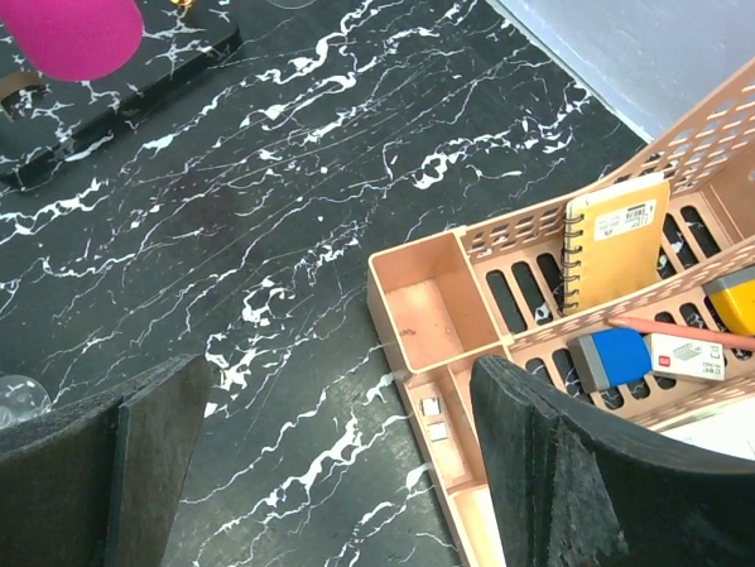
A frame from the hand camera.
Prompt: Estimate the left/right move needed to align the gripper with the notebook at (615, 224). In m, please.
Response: 0.194 right

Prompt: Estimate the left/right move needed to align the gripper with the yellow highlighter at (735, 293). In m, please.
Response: 0.308 right

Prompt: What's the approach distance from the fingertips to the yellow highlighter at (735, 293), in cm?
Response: 17.0

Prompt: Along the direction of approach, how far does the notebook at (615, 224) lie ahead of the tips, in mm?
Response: 188

